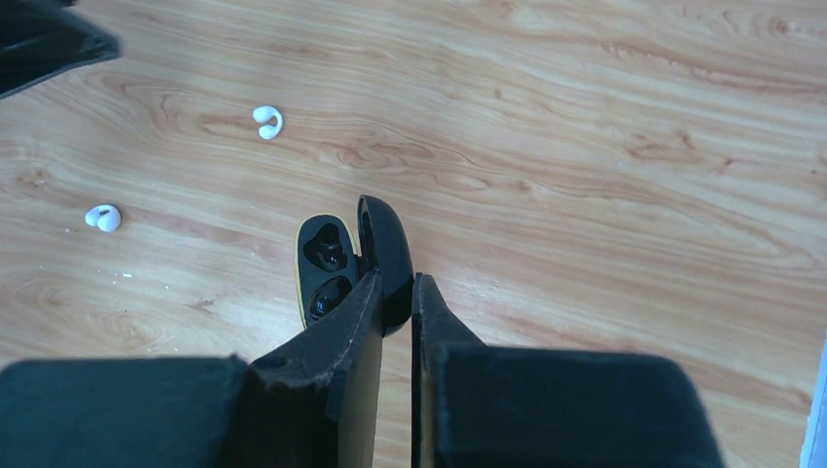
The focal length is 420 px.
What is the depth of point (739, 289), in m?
0.341
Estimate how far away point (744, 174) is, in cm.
34.6
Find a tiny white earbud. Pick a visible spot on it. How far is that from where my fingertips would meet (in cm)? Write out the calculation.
Where the fingertips would meet: at (392, 282), depth ≈ 14.9 cm
Tiny white earbud: at (104, 214), depth ≈ 36.5 cm
Ahead = object depth − fingertip depth = 36.5 − 14.9 = 21.6 cm
Right of the fingertips ≈ -26.2 cm
Down from the fingertips ≈ -3.2 cm
Straight-line distance = √(ahead² + right² + down²) = √(21.6² + (-26.2)² + (-3.2)²) = 34.1 cm
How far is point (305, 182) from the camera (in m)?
0.364
